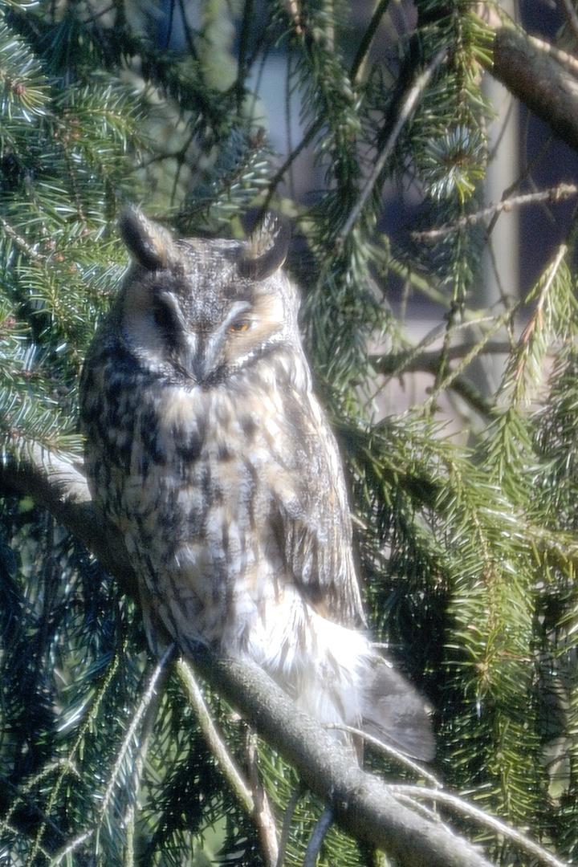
viewer distance to the bare twig at (392,139) ... 69.2 centimeters
the owl at (232,478) distance from lens ... 65.4 centimeters
pixel (381,652) z-depth ... 66.8 centimeters
estimated 3D distance, the owl at (232,478) to the bare twig at (392,139) ... 20.7 centimeters
straight-line distance pixel (247,490) to pixel (77,112) ... 22.8 centimeters
depth reading for pixel (549,567) ... 62.0 centimeters
camera range to pixel (77,112) ... 69.0 centimeters
